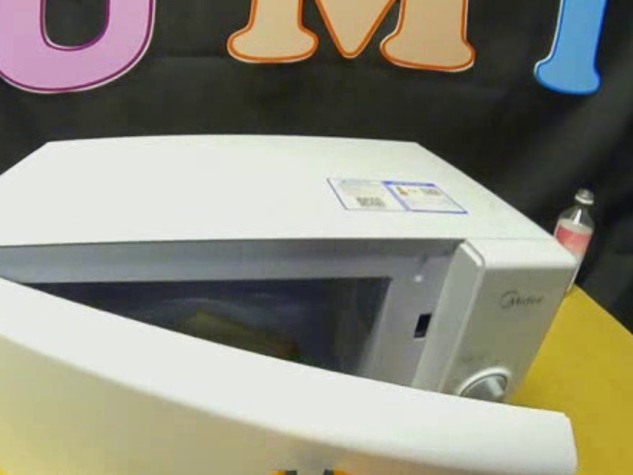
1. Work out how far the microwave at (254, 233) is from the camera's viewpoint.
224 millimeters.
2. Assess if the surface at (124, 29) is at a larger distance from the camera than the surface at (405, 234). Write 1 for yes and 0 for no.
1
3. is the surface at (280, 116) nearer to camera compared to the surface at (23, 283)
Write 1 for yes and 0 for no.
0
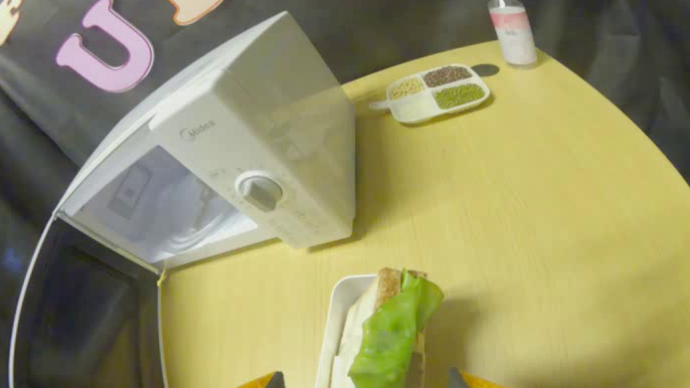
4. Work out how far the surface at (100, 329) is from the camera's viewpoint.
348 millimeters.
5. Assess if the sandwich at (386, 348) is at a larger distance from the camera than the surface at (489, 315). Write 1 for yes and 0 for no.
0
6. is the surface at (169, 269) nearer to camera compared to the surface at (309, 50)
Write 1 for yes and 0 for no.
0
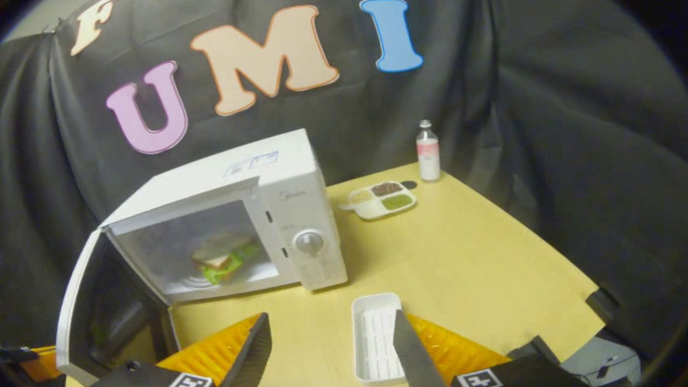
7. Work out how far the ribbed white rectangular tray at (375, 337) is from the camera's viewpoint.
308 millimeters.
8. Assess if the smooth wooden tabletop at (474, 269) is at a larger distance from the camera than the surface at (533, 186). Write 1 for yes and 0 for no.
0
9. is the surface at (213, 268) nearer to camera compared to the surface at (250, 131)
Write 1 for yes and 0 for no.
1
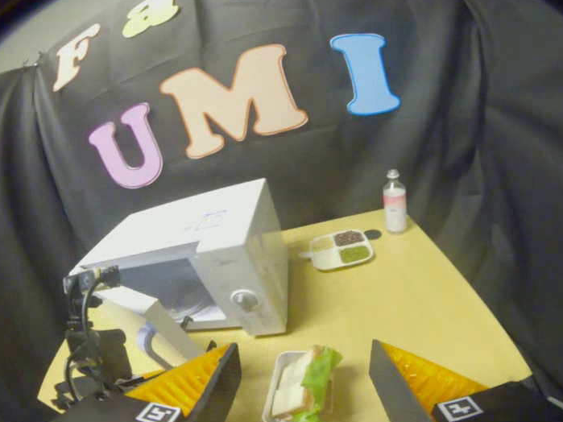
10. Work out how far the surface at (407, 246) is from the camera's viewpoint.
587 millimeters.
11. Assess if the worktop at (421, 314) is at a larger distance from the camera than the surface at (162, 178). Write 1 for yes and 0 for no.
0
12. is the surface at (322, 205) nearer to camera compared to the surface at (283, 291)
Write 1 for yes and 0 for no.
0
